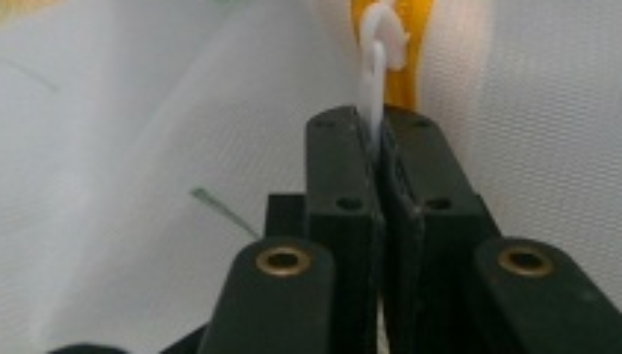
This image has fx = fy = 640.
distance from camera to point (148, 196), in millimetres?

about 165 millimetres

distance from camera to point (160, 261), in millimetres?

about 153 millimetres

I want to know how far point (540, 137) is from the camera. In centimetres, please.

about 9.7 centimetres

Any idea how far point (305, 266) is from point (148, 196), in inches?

about 4.2 inches

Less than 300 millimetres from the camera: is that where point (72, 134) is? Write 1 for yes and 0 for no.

1

